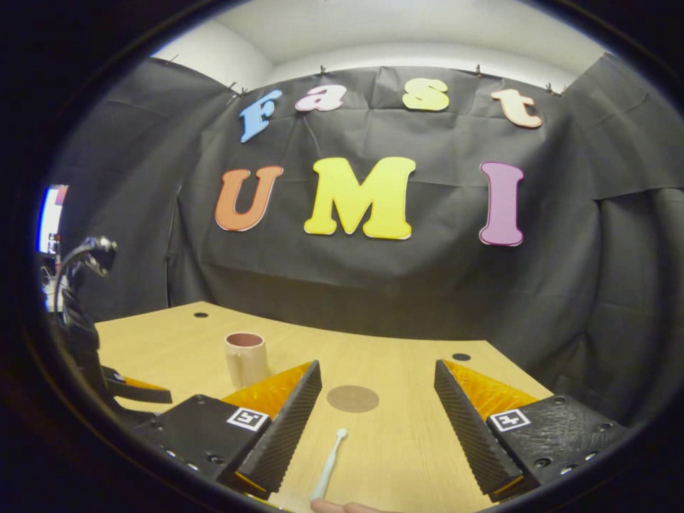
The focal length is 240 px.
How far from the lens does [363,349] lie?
22.67 inches

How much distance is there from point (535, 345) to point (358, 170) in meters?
0.94

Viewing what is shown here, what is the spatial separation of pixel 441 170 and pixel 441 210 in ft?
0.54

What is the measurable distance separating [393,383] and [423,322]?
0.32 m

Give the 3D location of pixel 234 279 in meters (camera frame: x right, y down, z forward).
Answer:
(-0.427, 0.098, 0.840)

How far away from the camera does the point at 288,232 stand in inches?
31.51

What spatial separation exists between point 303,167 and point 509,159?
75.9cm

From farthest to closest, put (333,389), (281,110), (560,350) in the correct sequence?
(281,110) > (560,350) > (333,389)

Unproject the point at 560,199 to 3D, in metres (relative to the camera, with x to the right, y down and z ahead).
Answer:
(0.729, -0.235, 0.496)

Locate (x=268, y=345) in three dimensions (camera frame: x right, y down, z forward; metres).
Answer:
(-0.207, 0.263, 0.556)

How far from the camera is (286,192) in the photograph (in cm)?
83.1

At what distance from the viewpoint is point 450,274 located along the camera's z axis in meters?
0.63

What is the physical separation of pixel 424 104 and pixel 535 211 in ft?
2.15

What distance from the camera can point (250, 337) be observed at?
0.42 meters

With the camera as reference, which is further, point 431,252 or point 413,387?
point 431,252

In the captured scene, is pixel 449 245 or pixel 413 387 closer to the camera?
pixel 413 387

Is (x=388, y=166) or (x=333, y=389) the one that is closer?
(x=333, y=389)

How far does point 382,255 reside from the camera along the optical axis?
0.70 meters

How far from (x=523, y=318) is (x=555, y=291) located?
0.512ft

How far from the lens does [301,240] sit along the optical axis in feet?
2.57

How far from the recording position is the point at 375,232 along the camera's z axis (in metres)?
0.71

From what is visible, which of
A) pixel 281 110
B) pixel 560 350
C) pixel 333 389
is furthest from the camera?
pixel 281 110

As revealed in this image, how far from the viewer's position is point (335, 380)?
0.41 metres
